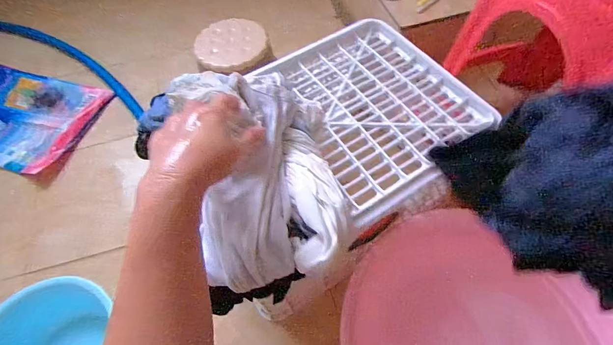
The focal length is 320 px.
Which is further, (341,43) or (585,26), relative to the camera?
(341,43)

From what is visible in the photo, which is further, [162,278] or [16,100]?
[16,100]

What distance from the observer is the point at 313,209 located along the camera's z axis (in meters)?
0.350

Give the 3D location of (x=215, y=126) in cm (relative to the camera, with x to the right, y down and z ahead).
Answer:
(-7.7, -4.0, 27.5)

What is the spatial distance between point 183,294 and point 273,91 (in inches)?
11.45

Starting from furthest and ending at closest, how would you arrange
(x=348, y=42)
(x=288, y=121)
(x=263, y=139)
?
(x=348, y=42) > (x=288, y=121) > (x=263, y=139)

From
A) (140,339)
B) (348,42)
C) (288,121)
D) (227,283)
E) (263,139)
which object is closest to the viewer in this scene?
(140,339)

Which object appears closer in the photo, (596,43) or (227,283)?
(227,283)

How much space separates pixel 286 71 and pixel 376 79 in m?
0.163

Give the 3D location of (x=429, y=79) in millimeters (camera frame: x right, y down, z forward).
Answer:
(217, -164, 570)

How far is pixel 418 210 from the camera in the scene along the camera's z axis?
0.574m

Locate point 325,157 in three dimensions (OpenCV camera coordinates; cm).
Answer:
(2.8, -2.2, 48.4)

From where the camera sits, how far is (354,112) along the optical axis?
1.740ft

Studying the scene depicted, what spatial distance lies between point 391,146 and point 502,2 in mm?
302

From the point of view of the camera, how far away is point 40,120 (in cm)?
89.2

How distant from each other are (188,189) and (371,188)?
11.55 inches

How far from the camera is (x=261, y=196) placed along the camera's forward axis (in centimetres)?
36.5

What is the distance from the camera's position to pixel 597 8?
1.304 ft

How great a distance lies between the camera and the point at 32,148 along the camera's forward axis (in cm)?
84.4

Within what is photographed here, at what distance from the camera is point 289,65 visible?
23.50 inches

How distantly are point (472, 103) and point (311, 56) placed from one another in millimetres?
297

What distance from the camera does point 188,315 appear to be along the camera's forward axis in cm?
23.8

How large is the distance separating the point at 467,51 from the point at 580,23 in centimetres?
21.0
